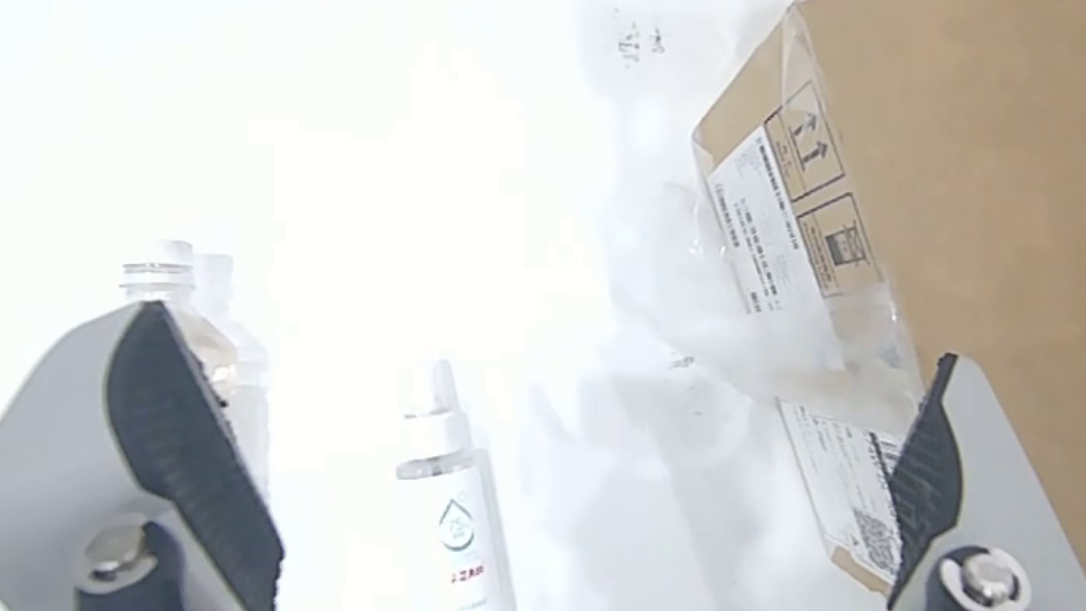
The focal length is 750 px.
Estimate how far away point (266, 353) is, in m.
0.374
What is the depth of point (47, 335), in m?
0.366
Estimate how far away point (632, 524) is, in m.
0.386
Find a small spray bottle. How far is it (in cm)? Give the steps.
Pixel: (449, 522)
Endpoints: (403, 521), (489, 503)
Size in pixels = √((489 − 403)² + (521 − 503)²) = 88 px
Physical size ≈ 4.0 cm
Depth = focal length × physical size ÷ size in pixels = 750 × 4.0 ÷ 88 = 34.1 cm
